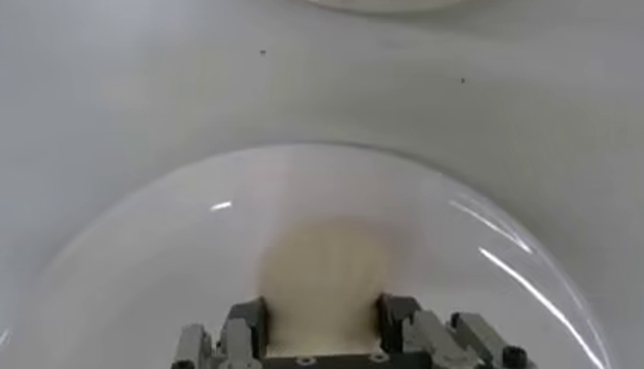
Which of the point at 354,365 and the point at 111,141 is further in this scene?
the point at 111,141

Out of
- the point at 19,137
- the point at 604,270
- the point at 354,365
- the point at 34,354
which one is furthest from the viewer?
the point at 604,270

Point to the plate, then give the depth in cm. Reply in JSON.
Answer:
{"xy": [112, 362], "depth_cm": 24.5}

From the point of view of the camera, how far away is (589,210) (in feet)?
0.944

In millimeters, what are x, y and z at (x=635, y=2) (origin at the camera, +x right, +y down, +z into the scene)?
(184, -107, 306)

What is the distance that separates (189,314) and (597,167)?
23.8 cm

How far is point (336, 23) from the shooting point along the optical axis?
11.30 inches

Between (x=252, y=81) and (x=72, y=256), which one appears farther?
(x=252, y=81)

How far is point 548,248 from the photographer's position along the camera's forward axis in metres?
0.282

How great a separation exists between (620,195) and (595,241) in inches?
1.20

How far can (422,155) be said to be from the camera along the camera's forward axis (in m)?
0.282

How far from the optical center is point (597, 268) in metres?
0.284

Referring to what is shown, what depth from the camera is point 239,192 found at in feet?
0.820

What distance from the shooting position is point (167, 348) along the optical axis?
9.85 inches

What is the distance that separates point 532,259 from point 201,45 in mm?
209

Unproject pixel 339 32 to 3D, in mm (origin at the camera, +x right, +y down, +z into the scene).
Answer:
(10, -85, 286)

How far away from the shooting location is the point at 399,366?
157 millimetres

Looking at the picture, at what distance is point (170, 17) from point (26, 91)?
86 mm
